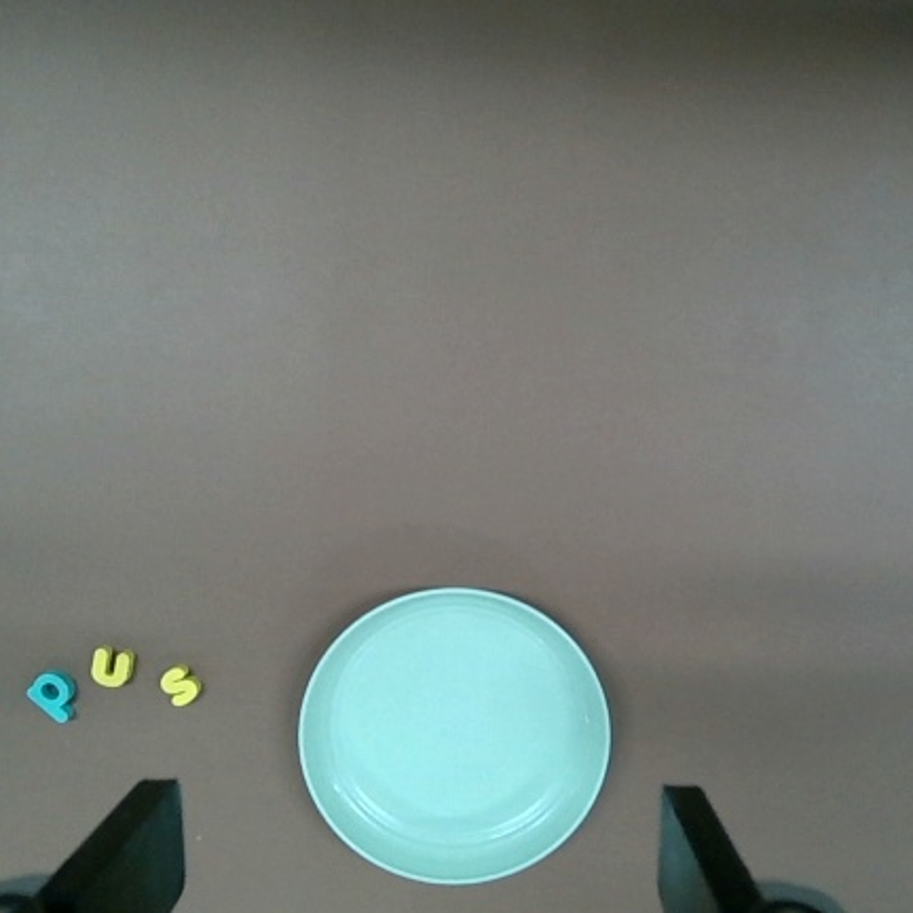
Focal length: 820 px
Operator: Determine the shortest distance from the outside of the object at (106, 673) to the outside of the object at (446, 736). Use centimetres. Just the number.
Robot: 11.5
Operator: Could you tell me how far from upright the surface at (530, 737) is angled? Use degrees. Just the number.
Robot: 86
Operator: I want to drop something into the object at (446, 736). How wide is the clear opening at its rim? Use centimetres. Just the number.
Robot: 18.7
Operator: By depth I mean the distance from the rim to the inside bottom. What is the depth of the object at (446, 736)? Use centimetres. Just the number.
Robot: 1.8
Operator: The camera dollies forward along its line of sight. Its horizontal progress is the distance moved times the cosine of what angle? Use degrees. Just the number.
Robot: 86
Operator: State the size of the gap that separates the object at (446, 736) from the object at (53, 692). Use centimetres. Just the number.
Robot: 15.0
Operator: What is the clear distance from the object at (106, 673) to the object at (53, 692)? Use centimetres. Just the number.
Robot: 1.5
